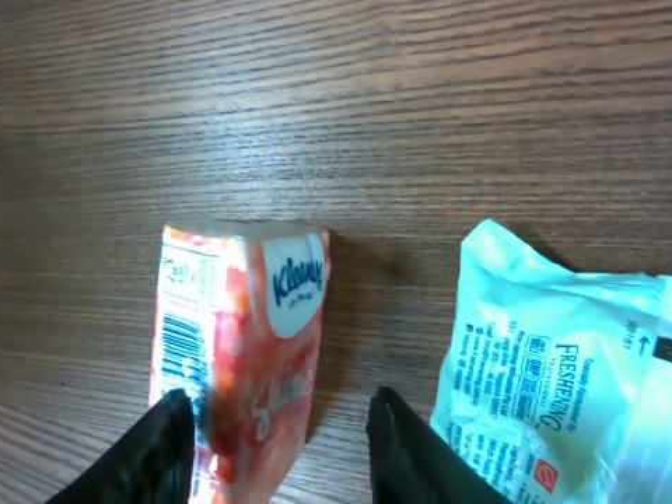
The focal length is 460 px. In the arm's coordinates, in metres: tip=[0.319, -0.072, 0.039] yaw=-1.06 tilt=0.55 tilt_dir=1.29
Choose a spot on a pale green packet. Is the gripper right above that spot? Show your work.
Pale green packet: at (583, 420)
Spot straight below the gripper: (343, 353)
Offset right in the picture ≈ 0.058 m
Offset up in the picture ≈ 0.001 m
Picture right, in the arm's axes = (cos(yaw), sin(yaw)) = (cos(-1.06), sin(-1.06)) = (0.489, -0.872)
Picture up, in the arm's axes = (-sin(yaw), cos(yaw)) = (0.872, 0.489)
Move = offset right × picture right + offset up × picture up = 0.058 × (0.489, -0.872) + 0.001 × (0.872, 0.489) = (0.029, -0.050) m
Target = tip + move = (0.319, -0.072) + (0.029, -0.050) = (0.348, -0.122) m
Distance to move = √(0.029² + (-0.050)²) = 0.058 m
Lined up (within 0.02 m)? 0.058 ≥ 0.02, so no
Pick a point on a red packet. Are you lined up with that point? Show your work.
Red packet: at (244, 272)
Spot straight below the gripper: (343, 353)
Offset right in the picture ≈ -0.005 m
Offset up in the picture ≈ 0.030 m
Picture right, in the arm's axes = (cos(yaw), sin(yaw)) = (cos(-1.06), sin(-1.06)) = (0.489, -0.872)
Picture up, in the arm's axes = (-sin(yaw), cos(yaw)) = (0.872, 0.489)
Move = offset right × picture right + offset up × picture up = -0.005 × (0.489, -0.872) + 0.030 × (0.872, 0.489) = (0.024, 0.019) m
Target = tip + move = (0.319, -0.072) + (0.024, 0.019) = (0.343, -0.053) m
Distance to move = √(0.024² + 0.019²) = 0.031 m
Lined up (within 0.02 m)? 0.031 ≥ 0.02, so no
